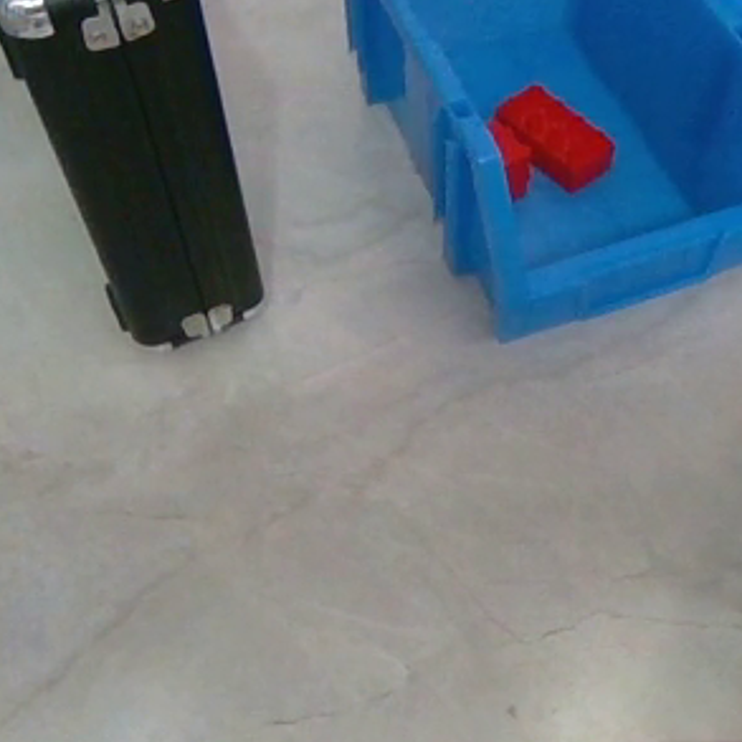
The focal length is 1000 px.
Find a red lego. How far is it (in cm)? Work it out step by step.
Pixel: (571, 150)
Edge pixels: (510, 102), (601, 175)
Apparent size = sqrt((601 - 510)^2 + (175 - 102)^2) = 117 px
Real size ≈ 6.7 cm
Distance from the camera = focal length * real size / apparent size = 1000 * 6.7 / 117 = 57.3 cm
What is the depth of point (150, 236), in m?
0.405
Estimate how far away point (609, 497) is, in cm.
44.5
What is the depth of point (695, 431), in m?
0.465
